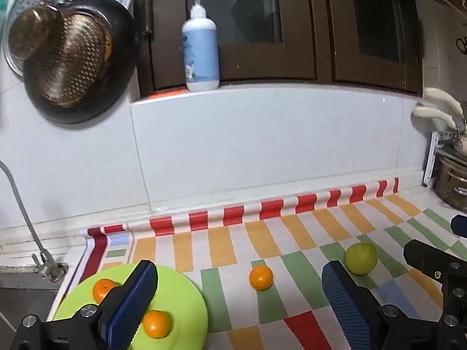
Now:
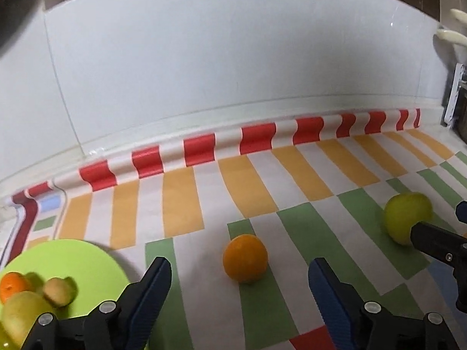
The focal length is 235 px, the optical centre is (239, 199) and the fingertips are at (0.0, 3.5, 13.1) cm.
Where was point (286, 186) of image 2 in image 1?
[287, 240]
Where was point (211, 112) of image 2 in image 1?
[242, 191]
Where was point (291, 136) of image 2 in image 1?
[294, 208]
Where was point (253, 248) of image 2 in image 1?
[265, 272]
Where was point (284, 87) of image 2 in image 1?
[291, 174]
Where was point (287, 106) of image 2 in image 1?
[293, 186]
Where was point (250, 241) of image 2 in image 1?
[264, 268]
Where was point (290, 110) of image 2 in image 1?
[295, 189]
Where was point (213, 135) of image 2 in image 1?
[242, 207]
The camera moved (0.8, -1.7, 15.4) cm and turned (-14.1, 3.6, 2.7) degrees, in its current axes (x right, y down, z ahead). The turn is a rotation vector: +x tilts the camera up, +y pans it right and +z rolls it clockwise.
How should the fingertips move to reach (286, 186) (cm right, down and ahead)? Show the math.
Match in image 1: (287, 240)
Lens distortion: too large to triangulate
Depth by eye: about 25.0 cm
Right of the camera = (x - centre x) * depth / focal length = (286 - 239) * 25.0 / 235 = 5.0 cm
Down from the camera = (y - centre y) * depth / focal length = (186 - 199) * 25.0 / 235 = -1.4 cm
From the fingertips = (right, down, depth) - fingertips = (5.0, -1.4, 25.0) - (0.0, 3.5, 13.1) = (5.0, -4.9, 11.9) cm
Between the fingers? no
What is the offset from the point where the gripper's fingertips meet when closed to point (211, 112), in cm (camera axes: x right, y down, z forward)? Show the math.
Match in image 1: (242, 191)
Lens distortion: too large to triangulate
Depth by eye: about 27.9 cm
Right of the camera: about -3.6 cm
Down from the camera: about -11.0 cm
From the fingertips = (right, down, depth) - fingertips = (-3.6, -11.0, 27.9) - (0.0, 3.5, 13.1) = (-3.6, -14.5, 14.8) cm
Between the fingers? no
